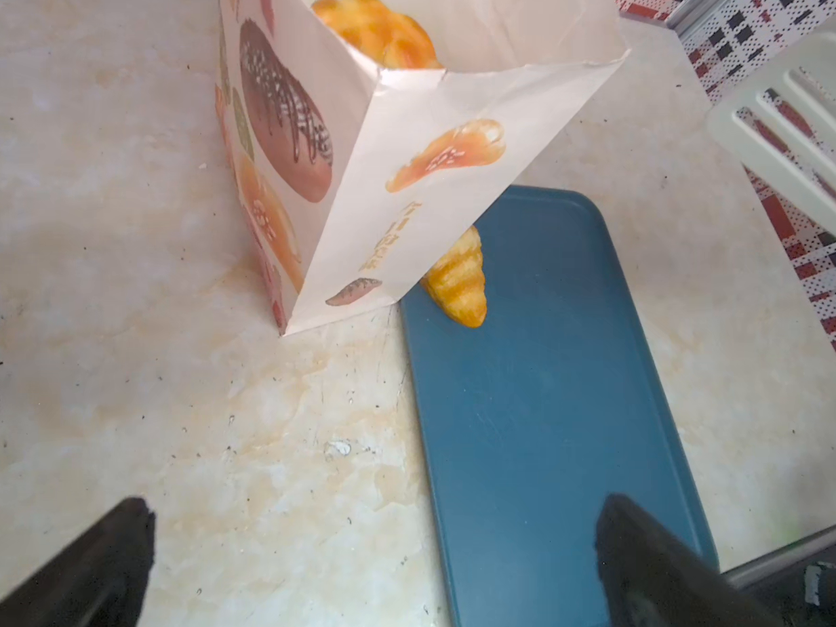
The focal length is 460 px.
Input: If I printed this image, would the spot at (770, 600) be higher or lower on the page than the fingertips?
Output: lower
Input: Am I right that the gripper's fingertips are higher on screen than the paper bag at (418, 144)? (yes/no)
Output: no
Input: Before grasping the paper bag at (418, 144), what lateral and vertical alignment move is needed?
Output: 19 mm to the right, then 47 mm up
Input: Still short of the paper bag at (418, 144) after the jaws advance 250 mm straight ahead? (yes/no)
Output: no
